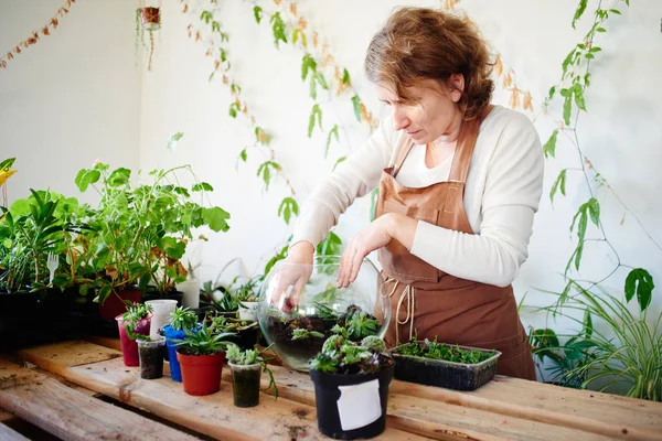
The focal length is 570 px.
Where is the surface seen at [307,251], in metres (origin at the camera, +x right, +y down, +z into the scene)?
(-0.06, 0.08, 1.41)

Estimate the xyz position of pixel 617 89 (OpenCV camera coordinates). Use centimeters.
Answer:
(103, -47, 206)

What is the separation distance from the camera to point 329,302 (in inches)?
45.6

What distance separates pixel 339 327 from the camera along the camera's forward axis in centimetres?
108

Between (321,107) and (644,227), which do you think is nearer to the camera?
(644,227)

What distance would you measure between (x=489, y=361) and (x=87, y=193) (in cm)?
278

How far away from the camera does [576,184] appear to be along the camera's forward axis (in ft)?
7.09

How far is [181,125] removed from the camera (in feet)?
11.4

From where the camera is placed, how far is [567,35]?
2.14 m

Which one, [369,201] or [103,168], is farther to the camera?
[369,201]

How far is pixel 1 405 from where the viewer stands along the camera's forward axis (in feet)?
3.82

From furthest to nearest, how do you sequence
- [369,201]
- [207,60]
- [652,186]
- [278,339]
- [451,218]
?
1. [207,60]
2. [369,201]
3. [652,186]
4. [451,218]
5. [278,339]

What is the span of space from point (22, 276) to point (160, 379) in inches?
22.9

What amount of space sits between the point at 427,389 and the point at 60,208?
1120 mm

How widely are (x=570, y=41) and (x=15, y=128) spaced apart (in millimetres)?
2586

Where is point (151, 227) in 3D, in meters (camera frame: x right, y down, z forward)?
(-0.50, 0.02, 1.61)

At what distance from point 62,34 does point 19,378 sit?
2.36 m

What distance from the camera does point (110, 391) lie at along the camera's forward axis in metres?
1.17

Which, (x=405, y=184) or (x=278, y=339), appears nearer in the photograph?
(x=278, y=339)

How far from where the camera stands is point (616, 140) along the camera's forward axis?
81.4 inches

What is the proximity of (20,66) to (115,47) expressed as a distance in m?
0.61

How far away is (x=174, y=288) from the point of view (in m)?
1.81

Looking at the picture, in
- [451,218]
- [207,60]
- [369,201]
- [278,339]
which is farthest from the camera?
[207,60]
